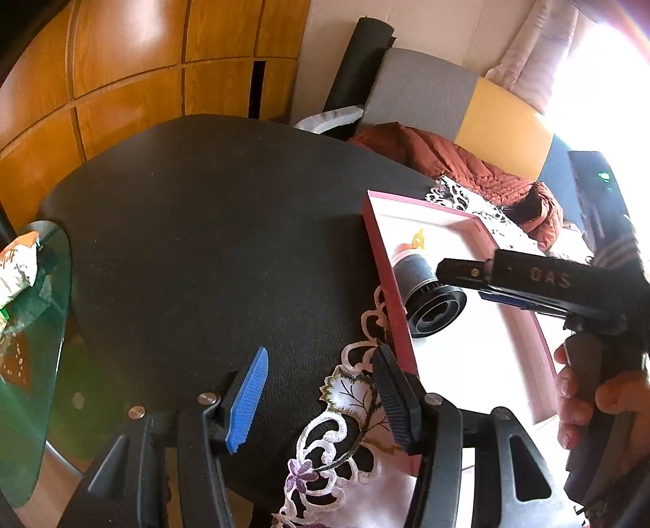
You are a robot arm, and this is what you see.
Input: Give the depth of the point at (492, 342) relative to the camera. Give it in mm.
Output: 212 mm
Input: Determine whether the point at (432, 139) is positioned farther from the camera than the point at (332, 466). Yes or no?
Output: yes
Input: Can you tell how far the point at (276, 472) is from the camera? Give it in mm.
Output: 125 mm
